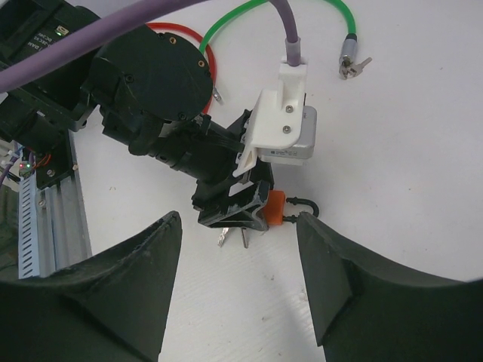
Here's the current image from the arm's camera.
Operator: Compute the distance from the fingertips to the small key @ column 356, row 69. In cm, please. Digits only.
Robot: 38.3
